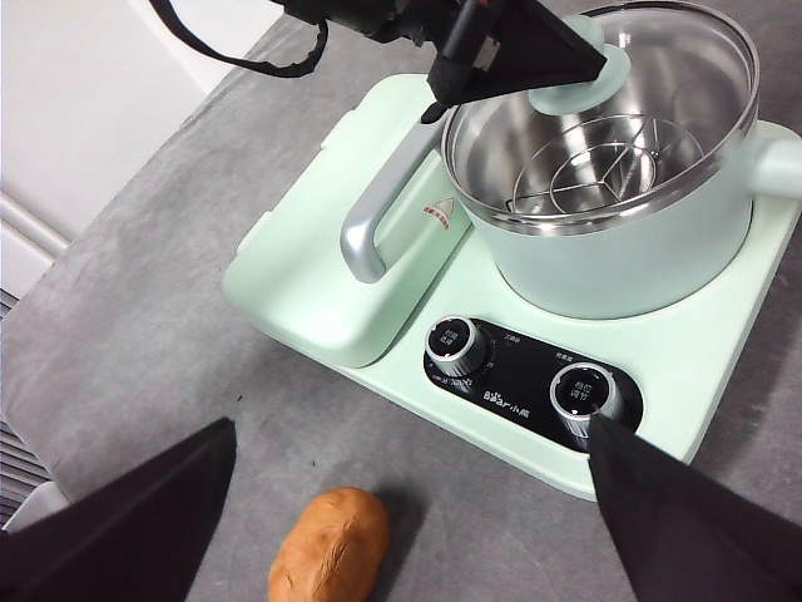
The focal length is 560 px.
Moving the knob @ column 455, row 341 horizontally to reach the potato: right or left?
A) right B) left
=> B) left
To reach the potato, does the gripper need to move down or up in the image?
A) up B) down
=> B) down
